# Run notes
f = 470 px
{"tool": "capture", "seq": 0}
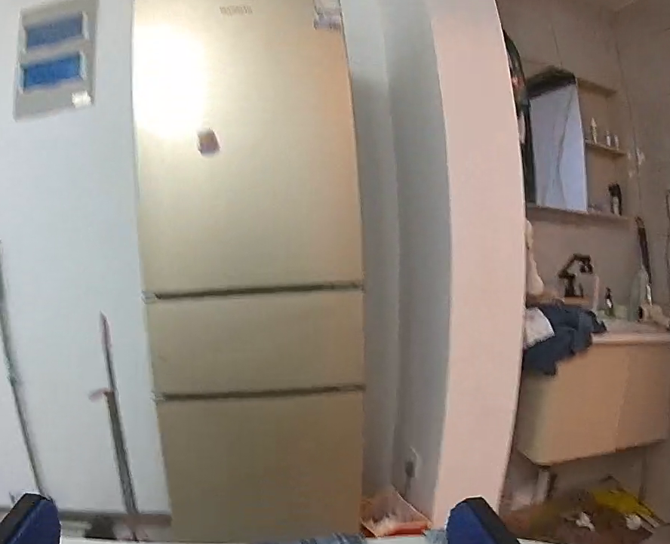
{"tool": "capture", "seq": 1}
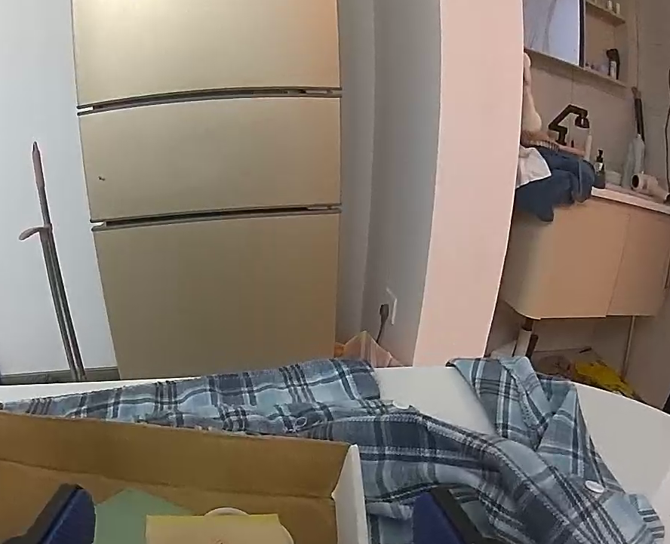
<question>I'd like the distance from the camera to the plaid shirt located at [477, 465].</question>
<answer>0.7ft</answer>
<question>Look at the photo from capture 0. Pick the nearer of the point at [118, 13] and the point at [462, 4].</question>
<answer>the point at [462, 4]</answer>
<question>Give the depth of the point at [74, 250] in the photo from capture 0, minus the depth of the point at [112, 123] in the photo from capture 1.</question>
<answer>2.1ft</answer>
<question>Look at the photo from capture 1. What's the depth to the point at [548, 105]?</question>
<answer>4.9ft</answer>
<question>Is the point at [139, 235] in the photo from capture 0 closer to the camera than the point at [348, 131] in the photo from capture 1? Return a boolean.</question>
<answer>true</answer>
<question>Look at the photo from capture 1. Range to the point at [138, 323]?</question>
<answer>3.1ft</answer>
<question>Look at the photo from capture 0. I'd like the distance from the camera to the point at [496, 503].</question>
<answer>4.2ft</answer>
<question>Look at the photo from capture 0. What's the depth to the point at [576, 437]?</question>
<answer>4.3ft</answer>
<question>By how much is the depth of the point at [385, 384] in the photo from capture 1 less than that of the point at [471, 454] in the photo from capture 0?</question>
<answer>3.0ft</answer>
